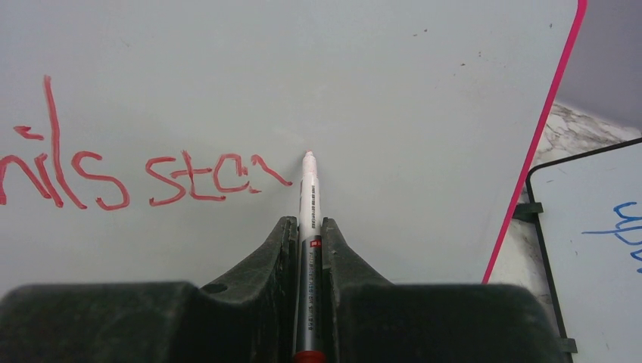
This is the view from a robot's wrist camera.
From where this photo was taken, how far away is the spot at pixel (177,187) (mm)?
198 millimetres
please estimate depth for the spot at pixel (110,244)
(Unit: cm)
20.5 centimetres
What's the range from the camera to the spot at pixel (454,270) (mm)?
282 millimetres
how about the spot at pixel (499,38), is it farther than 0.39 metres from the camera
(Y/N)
N
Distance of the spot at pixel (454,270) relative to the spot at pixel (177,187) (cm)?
23.0 centimetres
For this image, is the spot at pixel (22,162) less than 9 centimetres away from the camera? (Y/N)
N
